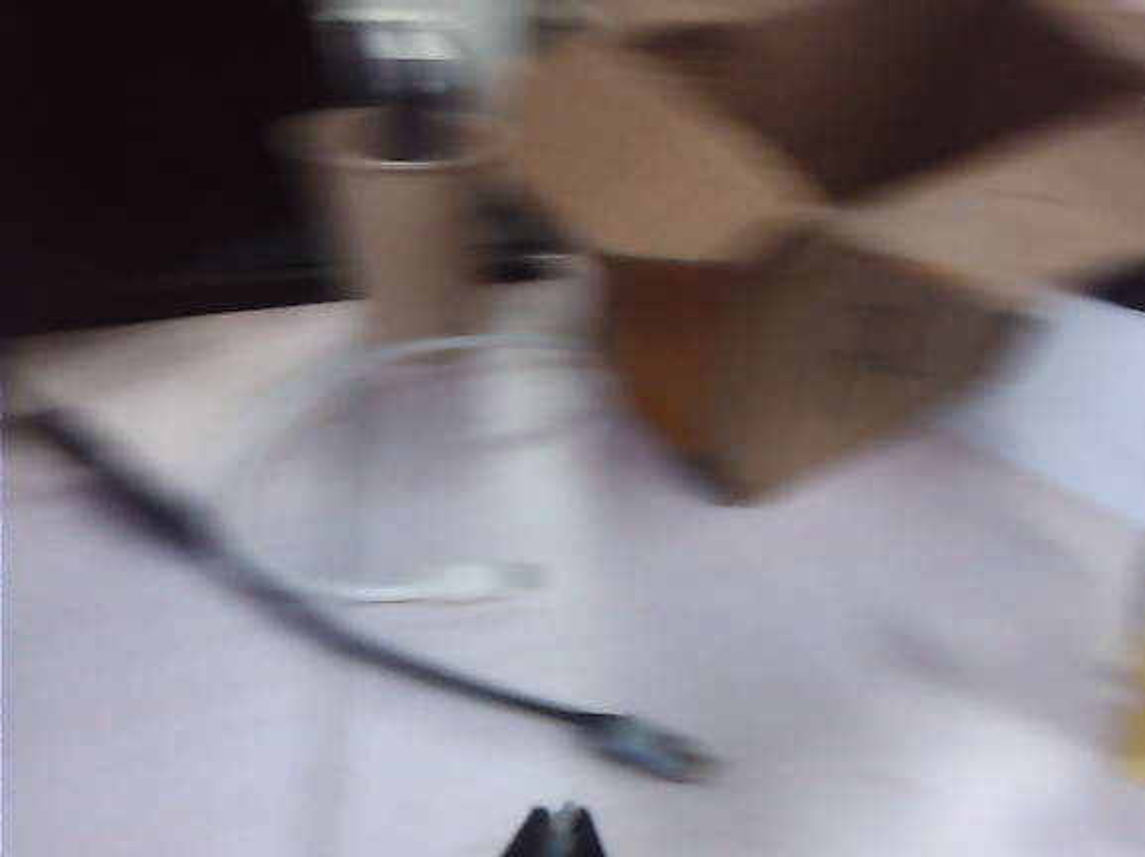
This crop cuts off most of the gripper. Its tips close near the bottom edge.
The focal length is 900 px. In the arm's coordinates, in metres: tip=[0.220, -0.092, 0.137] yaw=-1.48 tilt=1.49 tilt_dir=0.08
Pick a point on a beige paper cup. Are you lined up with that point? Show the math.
Beige paper cup: at (399, 221)
Where the gripper would land, going straight down: below the picture
Error right in the picture ≈ -0.089 m
Error up in the picture ≈ 0.288 m
Picture right, in the arm's axes = (cos(yaw), sin(yaw)) = (cos(-1.48), sin(-1.48)) = (0.091, -0.996)
Picture up, in the arm's axes = (-sin(yaw), cos(yaw)) = (0.996, 0.091)
Move = error right × picture right + error up × picture up = -0.089 × (0.091, -0.996) + 0.288 × (0.996, 0.091) = (0.279, 0.115) m
New position = tip + move = (0.220, -0.092) + (0.279, 0.115) = (0.499, 0.023) m
Distance to move = √(0.279² + 0.115²) = 0.302 m
Lined up (within 0.02 m)? 0.302 ≥ 0.02, so no
